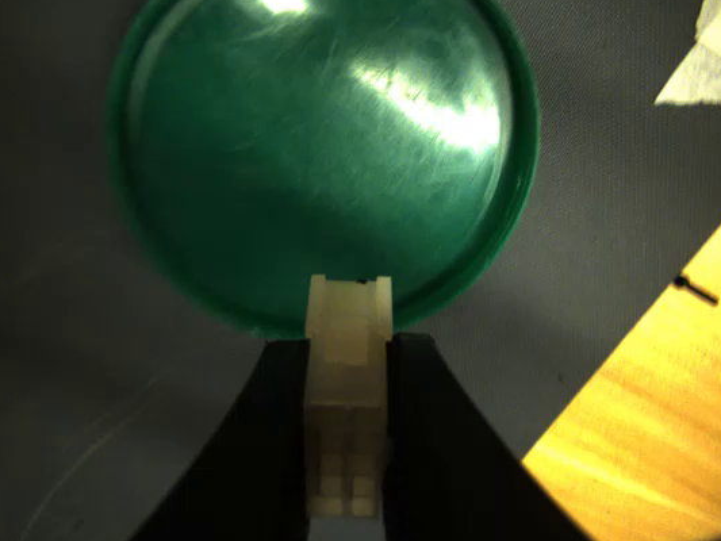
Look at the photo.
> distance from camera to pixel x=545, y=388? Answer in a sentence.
From the look of it, pixel x=545, y=388 is 0.211 m from the camera.
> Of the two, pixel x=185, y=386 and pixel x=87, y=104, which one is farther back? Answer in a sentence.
Seen from the camera, of pixel x=185, y=386 and pixel x=87, y=104 the further one is pixel x=185, y=386.
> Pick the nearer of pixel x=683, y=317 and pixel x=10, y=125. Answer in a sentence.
Of pixel x=683, y=317 and pixel x=10, y=125, nearest the camera position is pixel x=10, y=125.
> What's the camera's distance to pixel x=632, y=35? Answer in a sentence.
In this image, the depth of pixel x=632, y=35 is roughly 0.177 m.
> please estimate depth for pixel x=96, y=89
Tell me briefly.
Pixel x=96, y=89 has a depth from the camera of 0.171 m.
